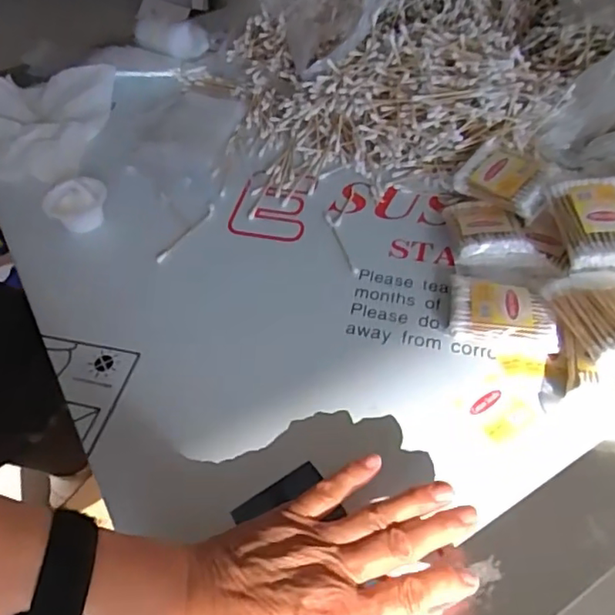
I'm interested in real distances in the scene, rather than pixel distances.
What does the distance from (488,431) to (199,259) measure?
0.884ft

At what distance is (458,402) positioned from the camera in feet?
1.301

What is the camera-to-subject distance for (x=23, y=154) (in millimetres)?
561

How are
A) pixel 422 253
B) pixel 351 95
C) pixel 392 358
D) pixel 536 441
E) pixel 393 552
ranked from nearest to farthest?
1. pixel 393 552
2. pixel 536 441
3. pixel 392 358
4. pixel 422 253
5. pixel 351 95

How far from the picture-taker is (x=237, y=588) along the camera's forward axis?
0.290 metres

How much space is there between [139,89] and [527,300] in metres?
0.488

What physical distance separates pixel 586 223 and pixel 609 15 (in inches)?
10.92

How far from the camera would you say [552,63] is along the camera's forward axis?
0.601 meters

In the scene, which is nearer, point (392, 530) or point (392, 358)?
point (392, 530)

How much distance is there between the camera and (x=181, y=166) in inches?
21.86

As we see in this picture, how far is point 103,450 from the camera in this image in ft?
1.276

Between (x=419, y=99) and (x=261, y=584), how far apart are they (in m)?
0.414

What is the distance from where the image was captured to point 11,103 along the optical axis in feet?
1.998

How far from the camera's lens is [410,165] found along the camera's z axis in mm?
541

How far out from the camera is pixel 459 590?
0.310 meters

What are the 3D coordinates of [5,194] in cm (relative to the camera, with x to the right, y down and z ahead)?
(-29.4, -11.0, 55.4)

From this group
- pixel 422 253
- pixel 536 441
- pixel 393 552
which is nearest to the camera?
pixel 393 552

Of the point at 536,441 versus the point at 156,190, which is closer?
the point at 536,441

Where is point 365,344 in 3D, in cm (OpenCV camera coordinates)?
(4.4, 2.7, 43.3)

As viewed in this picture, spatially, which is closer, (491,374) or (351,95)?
(491,374)

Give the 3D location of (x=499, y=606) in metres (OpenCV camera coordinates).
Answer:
(0.106, 0.165, 0.324)

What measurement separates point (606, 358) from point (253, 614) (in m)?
0.271

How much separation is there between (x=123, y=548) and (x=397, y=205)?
36.4 centimetres
